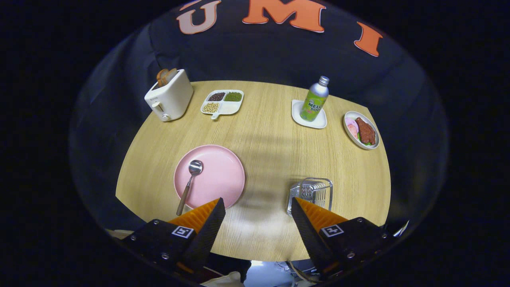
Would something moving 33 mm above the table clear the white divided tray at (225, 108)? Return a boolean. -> True
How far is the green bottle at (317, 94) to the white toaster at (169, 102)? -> ~484 mm
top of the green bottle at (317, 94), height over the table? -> ~194 mm
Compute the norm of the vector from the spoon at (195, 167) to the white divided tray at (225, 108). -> ~268 mm
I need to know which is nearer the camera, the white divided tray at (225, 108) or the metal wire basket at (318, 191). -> The metal wire basket
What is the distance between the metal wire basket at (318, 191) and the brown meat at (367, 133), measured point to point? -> ~341 mm
